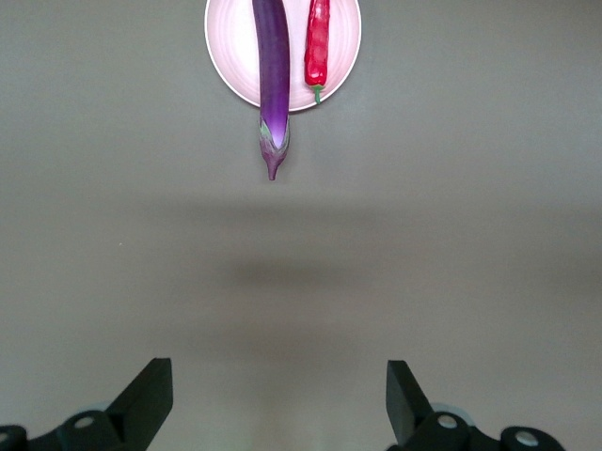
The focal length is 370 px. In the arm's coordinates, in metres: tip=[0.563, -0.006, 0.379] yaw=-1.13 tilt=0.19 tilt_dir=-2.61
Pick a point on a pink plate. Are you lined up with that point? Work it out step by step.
Pink plate: pixel (230, 37)
Where the gripper would land: (291, 201)
Offset right in the image ≈ -0.073 m
Offset up in the image ≈ 0.220 m
Image right, in the arm's axes = (cos(yaw), sin(yaw)) = (cos(-1.13), sin(-1.13)) = (0.427, -0.904)
Image up, in the arm's axes = (-sin(yaw), cos(yaw)) = (0.904, 0.427)
Move = offset right * image right + offset up * image up = -0.073 * (0.427, -0.904) + 0.220 * (0.904, 0.427) = (0.168, 0.160) m
Goal = tip + move = (0.563, -0.006) + (0.168, 0.160) = (0.731, 0.154) m
Distance to move = sqrt(0.168^2 + 0.160^2) = 0.232 m
Lined up (within 0.02 m)? 0.232 >= 0.02, so no
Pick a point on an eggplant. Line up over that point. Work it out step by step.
Eggplant: pixel (270, 23)
Where the gripper would land: (291, 201)
Offset right in the image ≈ -0.018 m
Offset up in the image ≈ 0.226 m
Image right, in the arm's axes = (cos(yaw), sin(yaw)) = (cos(-1.13), sin(-1.13)) = (0.427, -0.904)
Image up, in the arm's axes = (-sin(yaw), cos(yaw)) = (0.904, 0.427)
Move = offset right * image right + offset up * image up = -0.018 * (0.427, -0.904) + 0.226 * (0.904, 0.427) = (0.197, 0.113) m
Goal = tip + move = (0.563, -0.006) + (0.197, 0.113) = (0.760, 0.107) m
Distance to move = sqrt(0.197^2 + 0.113^2) = 0.227 m
Already lined up (within 0.02 m)? 0.227 >= 0.02, so no
